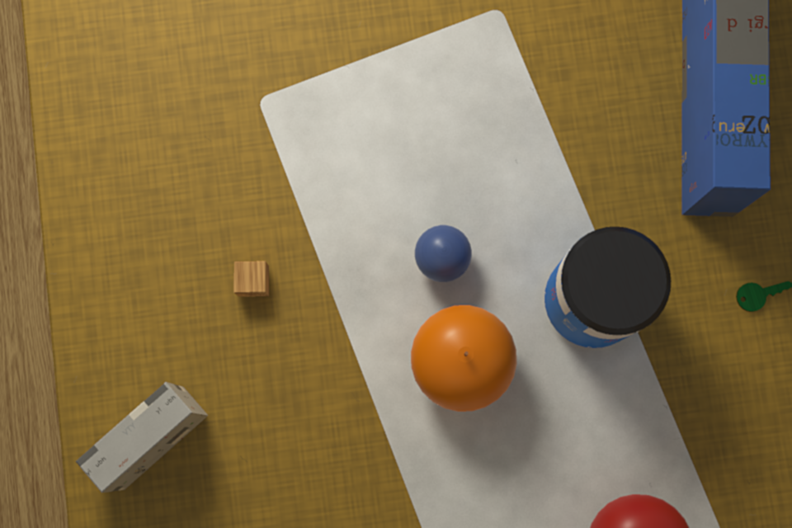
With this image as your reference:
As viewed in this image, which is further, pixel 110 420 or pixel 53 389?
pixel 53 389

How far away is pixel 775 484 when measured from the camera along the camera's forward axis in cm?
89.9

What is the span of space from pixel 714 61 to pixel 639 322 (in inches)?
7.62

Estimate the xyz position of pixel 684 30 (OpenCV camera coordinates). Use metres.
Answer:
(0.224, -0.182, 0.945)

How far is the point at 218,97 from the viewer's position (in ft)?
3.112

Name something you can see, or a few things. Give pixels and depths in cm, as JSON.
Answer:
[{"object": "box", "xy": [141, 438], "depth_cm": 84.1}, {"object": "key", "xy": [758, 294], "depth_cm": 91.8}]

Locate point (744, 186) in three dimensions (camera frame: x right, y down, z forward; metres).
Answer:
(0.239, -0.053, 0.833)

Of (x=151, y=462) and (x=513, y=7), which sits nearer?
(x=151, y=462)

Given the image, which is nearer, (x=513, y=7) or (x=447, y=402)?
(x=447, y=402)

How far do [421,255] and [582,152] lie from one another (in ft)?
0.511

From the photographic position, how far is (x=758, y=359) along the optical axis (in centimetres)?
91.3

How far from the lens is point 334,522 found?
0.898 metres

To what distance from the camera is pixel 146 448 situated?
33.05 inches

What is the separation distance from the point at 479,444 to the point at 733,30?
1.145 feet

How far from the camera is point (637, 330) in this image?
0.810m

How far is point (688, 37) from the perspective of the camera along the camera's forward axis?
92.9 cm

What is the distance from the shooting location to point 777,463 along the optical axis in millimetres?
901

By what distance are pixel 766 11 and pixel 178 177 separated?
45.1cm
